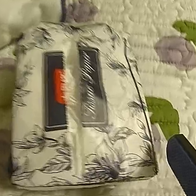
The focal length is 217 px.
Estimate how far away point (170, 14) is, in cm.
23.0
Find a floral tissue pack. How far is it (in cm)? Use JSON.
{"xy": [78, 107], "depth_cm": 11.6}
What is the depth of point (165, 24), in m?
0.224
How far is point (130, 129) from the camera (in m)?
0.116
